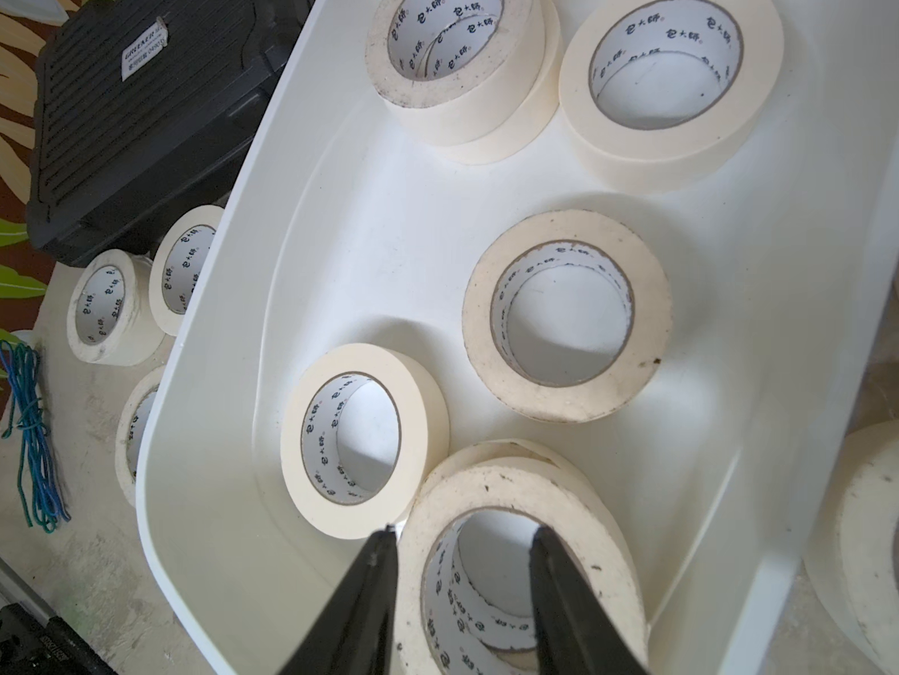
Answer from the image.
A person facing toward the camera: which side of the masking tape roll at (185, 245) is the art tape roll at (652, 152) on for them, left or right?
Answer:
Left
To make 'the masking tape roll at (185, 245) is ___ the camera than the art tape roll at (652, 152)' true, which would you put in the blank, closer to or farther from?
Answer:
Farther from
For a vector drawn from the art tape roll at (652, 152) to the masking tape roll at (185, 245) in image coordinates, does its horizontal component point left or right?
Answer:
Left
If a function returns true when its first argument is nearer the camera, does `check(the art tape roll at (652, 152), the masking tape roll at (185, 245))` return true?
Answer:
Yes
